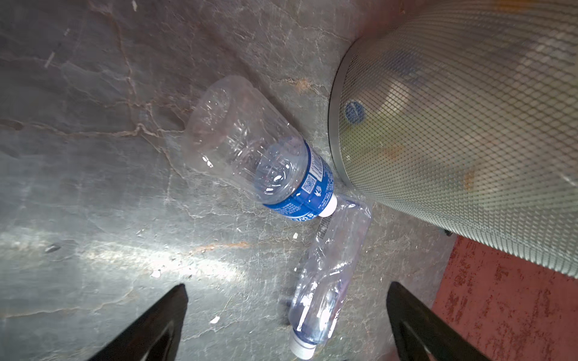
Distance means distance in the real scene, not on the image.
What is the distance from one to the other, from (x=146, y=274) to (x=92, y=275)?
0.033 m

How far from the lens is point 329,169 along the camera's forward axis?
18.6cm

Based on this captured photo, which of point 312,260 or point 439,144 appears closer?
point 439,144

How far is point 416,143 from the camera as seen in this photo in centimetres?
17.4

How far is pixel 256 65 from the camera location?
0.597ft

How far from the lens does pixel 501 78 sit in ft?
0.414

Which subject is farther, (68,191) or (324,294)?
(324,294)

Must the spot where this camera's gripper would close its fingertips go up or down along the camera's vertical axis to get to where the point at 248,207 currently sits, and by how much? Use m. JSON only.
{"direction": "up", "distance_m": 0.024}

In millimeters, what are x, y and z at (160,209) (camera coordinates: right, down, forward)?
(-100, 23, 160)

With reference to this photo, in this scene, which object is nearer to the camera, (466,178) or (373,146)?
(466,178)

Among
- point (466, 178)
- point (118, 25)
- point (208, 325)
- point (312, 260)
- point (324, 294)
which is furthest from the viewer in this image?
point (312, 260)

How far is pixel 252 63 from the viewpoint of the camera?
0.180m

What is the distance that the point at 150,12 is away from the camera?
13.5 centimetres

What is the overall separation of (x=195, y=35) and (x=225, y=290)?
0.213 m

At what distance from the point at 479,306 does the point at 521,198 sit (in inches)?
27.50

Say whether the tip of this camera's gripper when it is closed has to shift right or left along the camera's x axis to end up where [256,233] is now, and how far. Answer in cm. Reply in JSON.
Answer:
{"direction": "left", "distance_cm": 3.2}

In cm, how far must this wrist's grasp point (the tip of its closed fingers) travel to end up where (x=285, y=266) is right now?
15.9

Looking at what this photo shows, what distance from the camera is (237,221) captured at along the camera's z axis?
19.9 centimetres

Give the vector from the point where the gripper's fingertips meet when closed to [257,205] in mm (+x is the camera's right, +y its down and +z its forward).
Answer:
(-30, -25, 114)

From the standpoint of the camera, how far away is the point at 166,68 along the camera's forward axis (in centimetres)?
14.6

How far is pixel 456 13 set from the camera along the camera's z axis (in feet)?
0.511

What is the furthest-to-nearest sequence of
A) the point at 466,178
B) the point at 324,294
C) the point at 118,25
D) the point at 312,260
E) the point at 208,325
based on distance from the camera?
the point at 312,260 > the point at 324,294 > the point at 208,325 > the point at 466,178 > the point at 118,25

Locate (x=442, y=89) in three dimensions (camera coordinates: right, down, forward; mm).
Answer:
(118, -63, 153)

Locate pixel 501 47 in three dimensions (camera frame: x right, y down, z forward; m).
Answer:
(0.135, -0.077, 0.127)

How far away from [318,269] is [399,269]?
0.989ft

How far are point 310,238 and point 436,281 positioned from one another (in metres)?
0.568

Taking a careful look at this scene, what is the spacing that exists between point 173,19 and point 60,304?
19.8 centimetres
